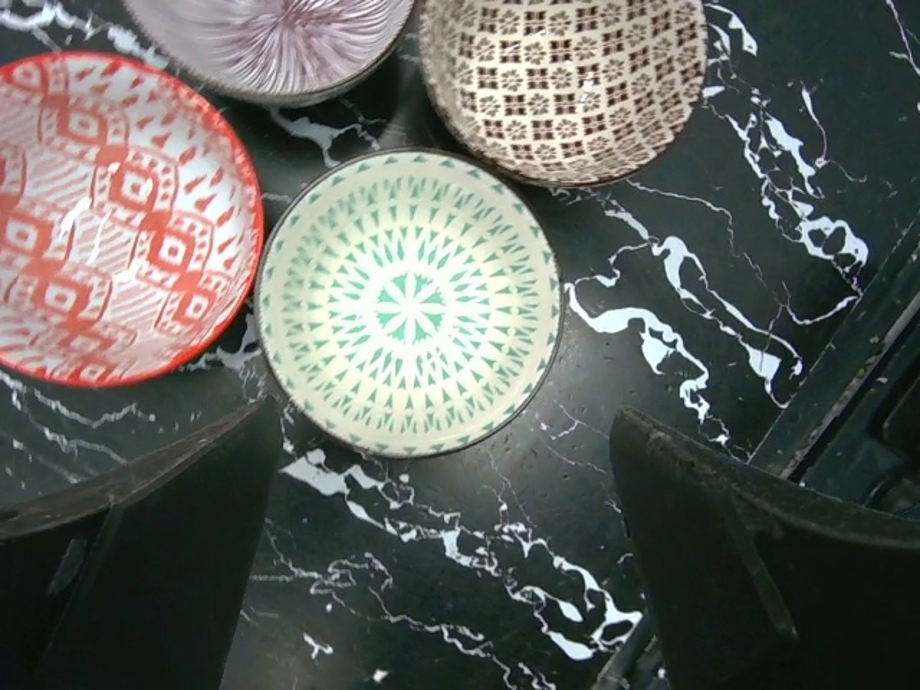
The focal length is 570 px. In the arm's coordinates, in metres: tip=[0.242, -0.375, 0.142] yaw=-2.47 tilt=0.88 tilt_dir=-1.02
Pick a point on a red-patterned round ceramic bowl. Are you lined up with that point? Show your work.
Red-patterned round ceramic bowl: at (115, 216)
Going straight down, the gripper lands at: (413, 392)
Gap right in the picture ≈ -0.130 m
Gap up in the picture ≈ 0.076 m
Picture right, in the arm's axes = (cos(yaw), sin(yaw)) = (cos(-2.47), sin(-2.47)) = (-0.783, -0.622)
Picture up, in the arm's axes = (-sin(yaw), cos(yaw)) = (0.622, -0.783)
Move = gap right * picture right + gap up * picture up = -0.130 * (-0.783, -0.622) + 0.076 * (0.622, -0.783) = (0.149, 0.021) m
Target = tip + move = (0.242, -0.375) + (0.149, 0.021) = (0.391, -0.354) m
Distance to move = sqrt(0.149^2 + 0.021^2) = 0.150 m
Lined up (within 0.02 m)? 0.150 >= 0.02, so no
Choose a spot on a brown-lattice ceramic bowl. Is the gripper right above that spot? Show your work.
Brown-lattice ceramic bowl: at (561, 86)
Going straight down, the gripper lands at: (413, 392)
Gap right in the picture ≈ 0.070 m
Gap up in the picture ≈ 0.144 m
Picture right, in the arm's axes = (cos(yaw), sin(yaw)) = (cos(-2.47), sin(-2.47)) = (-0.783, -0.622)
Picture up, in the arm's axes = (-sin(yaw), cos(yaw)) = (0.622, -0.783)
Move = gap right * picture right + gap up * picture up = 0.070 * (-0.783, -0.622) + 0.144 * (0.622, -0.783) = (0.035, -0.156) m
Target = tip + move = (0.242, -0.375) + (0.035, -0.156) = (0.277, -0.531) m
Distance to move = sqrt(0.035^2 + (-0.156)^2) = 0.160 m
Lined up (within 0.02 m)? 0.160 >= 0.02, so no
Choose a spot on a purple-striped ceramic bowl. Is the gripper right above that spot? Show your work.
Purple-striped ceramic bowl: at (275, 36)
Going straight down, the gripper lands at: (413, 392)
Gap right in the picture ≈ -0.062 m
Gap up in the picture ≈ 0.157 m
Picture right, in the arm's axes = (cos(yaw), sin(yaw)) = (cos(-2.47), sin(-2.47)) = (-0.783, -0.622)
Picture up, in the arm's axes = (-sin(yaw), cos(yaw)) = (0.622, -0.783)
Move = gap right * picture right + gap up * picture up = -0.062 * (-0.783, -0.622) + 0.157 * (0.622, -0.783) = (0.146, -0.084) m
Target = tip + move = (0.242, -0.375) + (0.146, -0.084) = (0.388, -0.459) m
Distance to move = sqrt(0.146^2 + (-0.084)^2) = 0.168 m
Lined up (within 0.02 m)? 0.168 >= 0.02, so no
